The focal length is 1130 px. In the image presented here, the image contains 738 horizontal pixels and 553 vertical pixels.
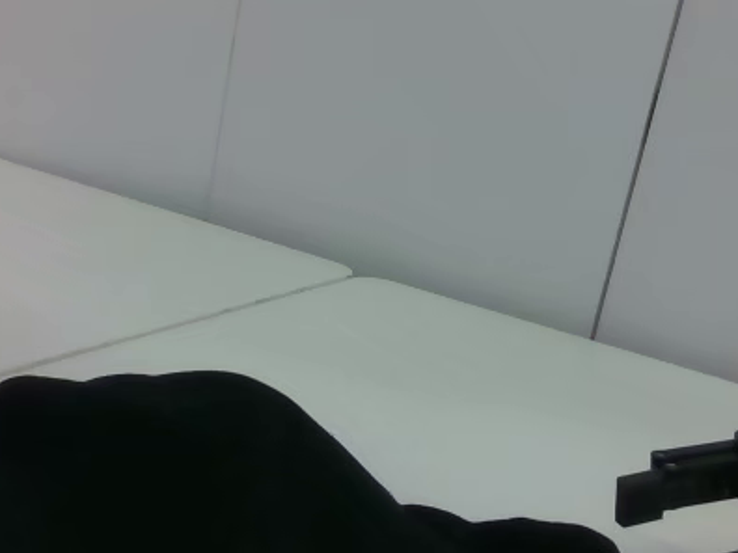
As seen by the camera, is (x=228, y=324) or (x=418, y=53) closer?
(x=228, y=324)

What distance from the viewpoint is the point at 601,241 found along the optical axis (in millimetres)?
922

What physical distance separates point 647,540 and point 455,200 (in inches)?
18.09

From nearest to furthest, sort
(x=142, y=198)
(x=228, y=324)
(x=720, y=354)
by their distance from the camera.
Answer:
1. (x=228, y=324)
2. (x=720, y=354)
3. (x=142, y=198)

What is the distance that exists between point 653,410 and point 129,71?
585mm

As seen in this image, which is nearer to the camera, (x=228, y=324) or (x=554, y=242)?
(x=228, y=324)

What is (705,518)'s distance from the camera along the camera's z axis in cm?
59.4

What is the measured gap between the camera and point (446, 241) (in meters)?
0.972

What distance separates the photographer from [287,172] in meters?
1.020

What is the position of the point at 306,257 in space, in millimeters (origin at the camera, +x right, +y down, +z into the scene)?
(-54, -16, 989)

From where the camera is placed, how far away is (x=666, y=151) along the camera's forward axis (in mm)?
892

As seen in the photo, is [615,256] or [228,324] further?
[615,256]

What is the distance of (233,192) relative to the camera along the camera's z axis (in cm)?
104.5

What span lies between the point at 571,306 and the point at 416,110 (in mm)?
208

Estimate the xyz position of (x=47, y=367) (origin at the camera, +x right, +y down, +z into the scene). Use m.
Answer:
(-0.174, 0.050, 0.609)

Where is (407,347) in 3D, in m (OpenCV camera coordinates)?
(0.027, 0.050, 0.793)

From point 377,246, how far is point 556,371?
24.6 cm

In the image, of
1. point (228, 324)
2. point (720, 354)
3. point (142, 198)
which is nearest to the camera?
point (228, 324)

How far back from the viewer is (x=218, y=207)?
105.4 centimetres

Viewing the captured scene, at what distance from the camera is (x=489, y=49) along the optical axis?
93.1cm

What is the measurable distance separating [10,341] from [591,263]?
19.03 inches

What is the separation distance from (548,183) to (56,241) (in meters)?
0.394

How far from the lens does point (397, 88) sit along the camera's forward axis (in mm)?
967
